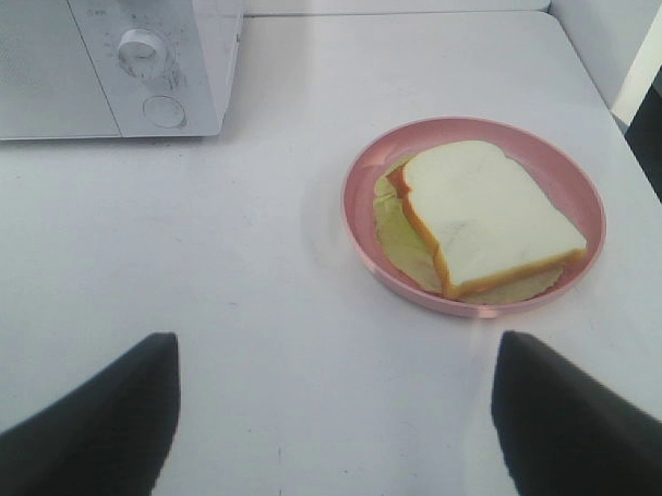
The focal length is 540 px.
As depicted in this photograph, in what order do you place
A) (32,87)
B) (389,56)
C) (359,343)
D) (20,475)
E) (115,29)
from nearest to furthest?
1. (20,475)
2. (359,343)
3. (115,29)
4. (32,87)
5. (389,56)

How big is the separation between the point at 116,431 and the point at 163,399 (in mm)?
20

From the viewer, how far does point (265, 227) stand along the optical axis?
0.466 metres

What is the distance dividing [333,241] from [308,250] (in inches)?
0.89

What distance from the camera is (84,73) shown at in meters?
0.460

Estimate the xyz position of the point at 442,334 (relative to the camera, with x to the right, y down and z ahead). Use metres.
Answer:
(0.081, 0.063, 0.399)

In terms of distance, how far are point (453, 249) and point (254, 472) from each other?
7.72 inches

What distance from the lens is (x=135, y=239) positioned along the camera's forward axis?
0.461 meters

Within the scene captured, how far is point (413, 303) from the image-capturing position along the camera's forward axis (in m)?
0.415

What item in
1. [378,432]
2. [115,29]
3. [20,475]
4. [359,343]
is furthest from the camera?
[115,29]

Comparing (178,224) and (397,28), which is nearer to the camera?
(178,224)

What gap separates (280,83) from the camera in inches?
23.38

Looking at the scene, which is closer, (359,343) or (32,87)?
(359,343)

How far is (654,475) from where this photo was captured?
6.8 centimetres

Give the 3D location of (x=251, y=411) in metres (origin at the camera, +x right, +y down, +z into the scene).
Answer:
(-0.053, 0.108, 0.367)

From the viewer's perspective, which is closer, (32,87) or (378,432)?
(378,432)

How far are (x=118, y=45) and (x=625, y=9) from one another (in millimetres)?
466

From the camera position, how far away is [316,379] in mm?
379

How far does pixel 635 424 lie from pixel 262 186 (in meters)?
0.435

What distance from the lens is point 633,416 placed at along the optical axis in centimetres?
8.5

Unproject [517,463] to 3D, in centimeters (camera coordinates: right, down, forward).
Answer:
(3.7, 4.3, 11.0)

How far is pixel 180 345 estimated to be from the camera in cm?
39.9

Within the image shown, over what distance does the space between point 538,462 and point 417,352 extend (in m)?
0.293
